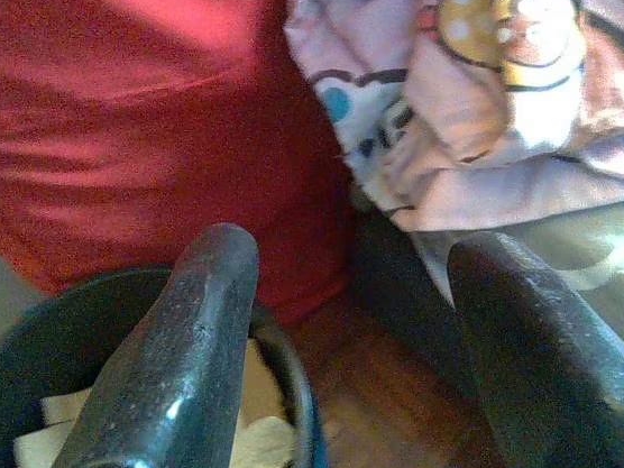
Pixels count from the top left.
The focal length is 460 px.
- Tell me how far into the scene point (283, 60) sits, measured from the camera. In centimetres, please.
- approx. 36.5 centimetres
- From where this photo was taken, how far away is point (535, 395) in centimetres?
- approx. 6.7 centimetres
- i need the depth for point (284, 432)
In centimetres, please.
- approx. 42.2 centimetres
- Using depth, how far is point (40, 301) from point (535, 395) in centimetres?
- approx. 47.5 centimetres
